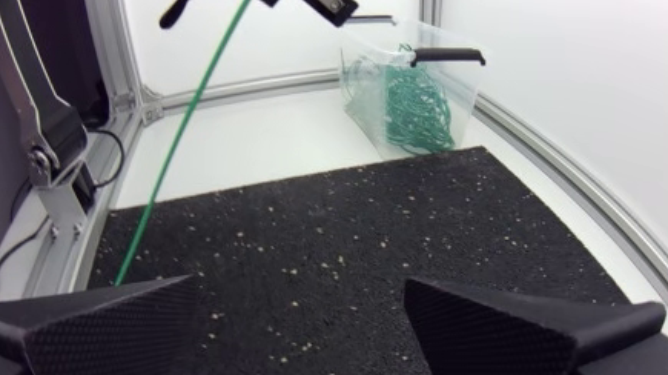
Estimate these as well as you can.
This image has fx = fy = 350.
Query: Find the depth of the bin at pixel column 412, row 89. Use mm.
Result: Close to 479 millimeters.
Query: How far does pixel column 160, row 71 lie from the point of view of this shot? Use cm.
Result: 69.0 centimeters from the camera.
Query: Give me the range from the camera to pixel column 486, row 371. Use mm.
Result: 60 millimeters.
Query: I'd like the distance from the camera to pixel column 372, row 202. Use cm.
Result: 43.3 centimeters, roughly.
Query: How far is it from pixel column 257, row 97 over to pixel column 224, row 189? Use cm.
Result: Somewhere around 36.3 centimeters.
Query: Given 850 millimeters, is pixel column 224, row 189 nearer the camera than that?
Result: yep
